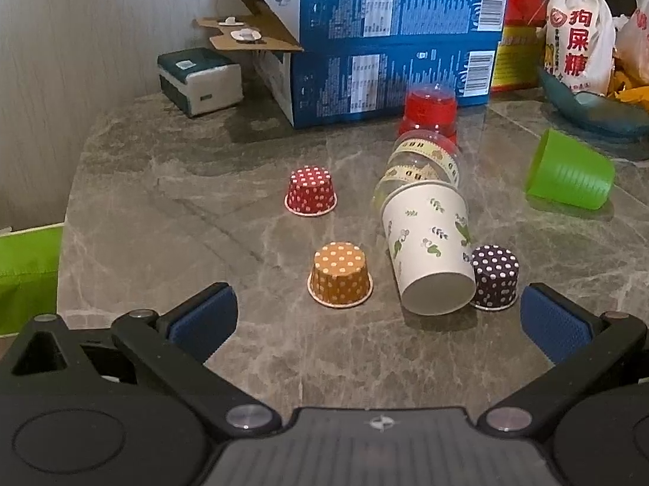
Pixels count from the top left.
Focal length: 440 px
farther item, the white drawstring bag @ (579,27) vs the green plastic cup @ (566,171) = The white drawstring bag
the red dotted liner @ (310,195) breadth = 4.3cm
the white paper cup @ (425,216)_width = 5.6cm
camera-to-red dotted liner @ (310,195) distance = 39.1cm
